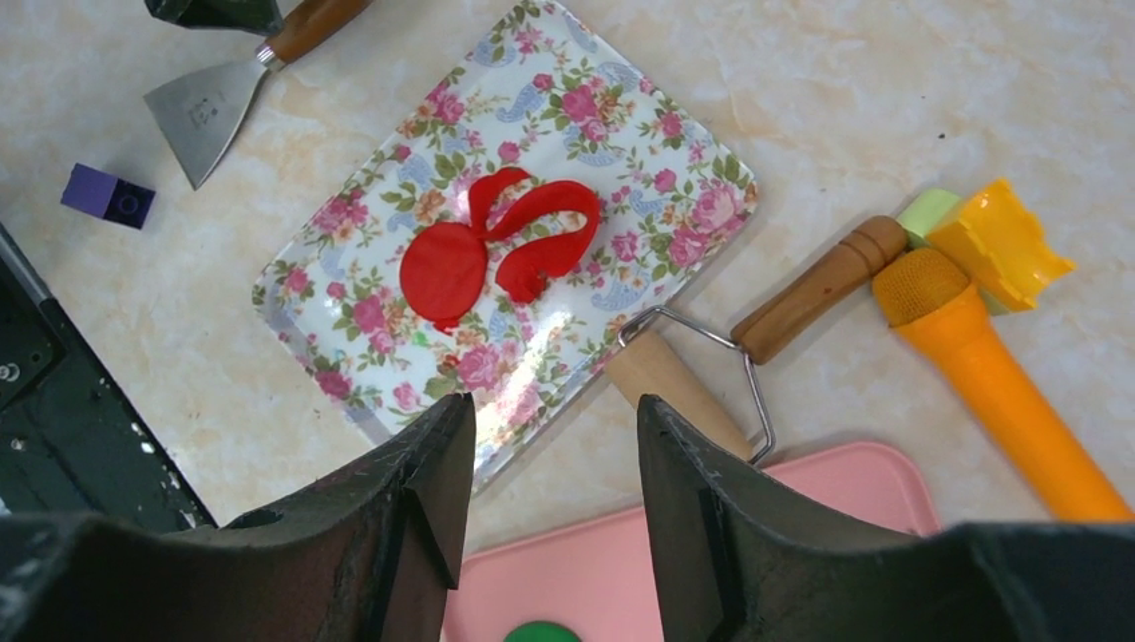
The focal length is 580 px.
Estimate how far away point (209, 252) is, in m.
0.423
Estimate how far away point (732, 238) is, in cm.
37.3
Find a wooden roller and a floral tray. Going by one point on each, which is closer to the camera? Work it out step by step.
Wooden roller: at (873, 244), depth ≈ 33.4 cm
Floral tray: at (545, 106), depth ≈ 39.4 cm
Depths: 33.4 < 39.4
Answer: wooden roller
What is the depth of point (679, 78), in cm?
38.6
